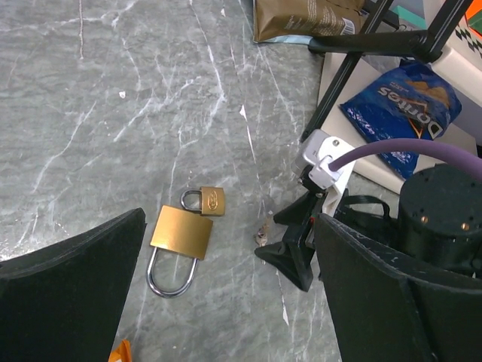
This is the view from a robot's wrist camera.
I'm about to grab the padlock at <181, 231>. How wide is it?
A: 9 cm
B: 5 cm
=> B: 5 cm
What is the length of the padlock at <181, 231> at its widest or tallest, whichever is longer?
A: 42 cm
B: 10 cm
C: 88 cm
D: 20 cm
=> B: 10 cm
